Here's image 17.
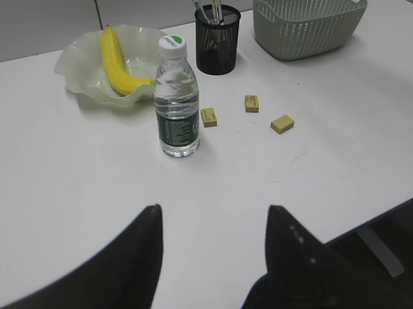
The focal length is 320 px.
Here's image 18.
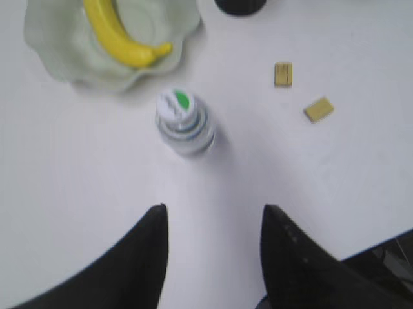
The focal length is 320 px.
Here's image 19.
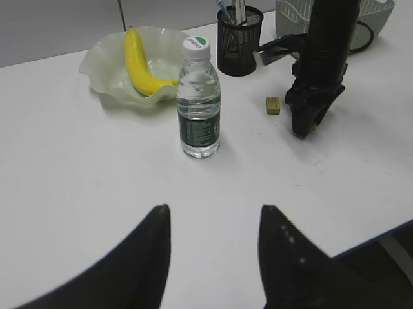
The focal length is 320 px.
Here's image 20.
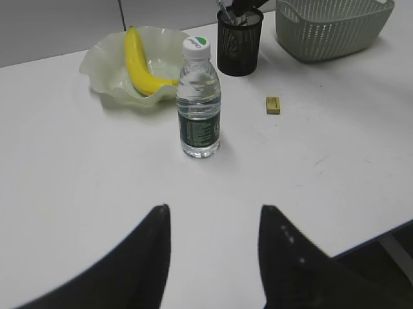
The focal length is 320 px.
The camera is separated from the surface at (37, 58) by 0.644 metres.
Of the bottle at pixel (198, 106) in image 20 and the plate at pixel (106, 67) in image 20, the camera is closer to the bottle.
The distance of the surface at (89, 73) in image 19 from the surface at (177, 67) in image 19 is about 0.161 metres.
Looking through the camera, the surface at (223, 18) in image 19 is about 0.567 metres away.
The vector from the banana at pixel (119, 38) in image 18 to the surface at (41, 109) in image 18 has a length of 0.142 metres.
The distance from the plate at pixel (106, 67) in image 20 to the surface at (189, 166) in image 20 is 0.270 metres.
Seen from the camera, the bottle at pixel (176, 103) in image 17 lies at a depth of 0.380 metres.
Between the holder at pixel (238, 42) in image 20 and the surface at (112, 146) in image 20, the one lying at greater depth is the holder at pixel (238, 42) in image 20.
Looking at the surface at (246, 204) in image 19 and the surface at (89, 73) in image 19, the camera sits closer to the surface at (246, 204) in image 19.
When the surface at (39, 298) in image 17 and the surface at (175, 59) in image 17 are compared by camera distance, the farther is the surface at (175, 59) in image 17.
